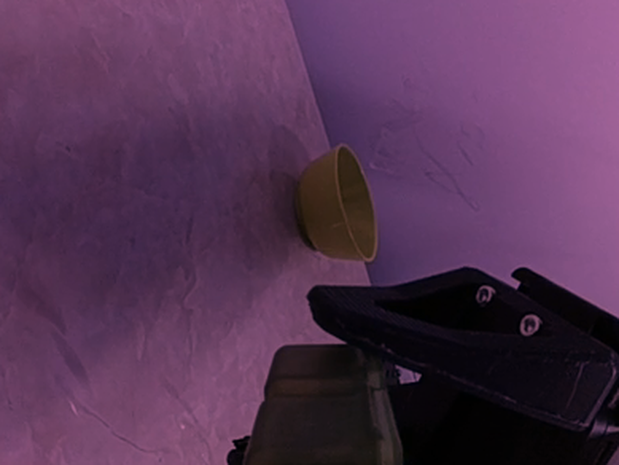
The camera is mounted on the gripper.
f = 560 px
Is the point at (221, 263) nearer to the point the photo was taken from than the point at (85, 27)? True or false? false
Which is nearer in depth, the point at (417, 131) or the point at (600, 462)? the point at (600, 462)
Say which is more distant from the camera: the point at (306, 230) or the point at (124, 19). the point at (306, 230)
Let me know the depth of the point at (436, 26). 66.2 cm
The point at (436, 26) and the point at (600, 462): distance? 61.7 cm
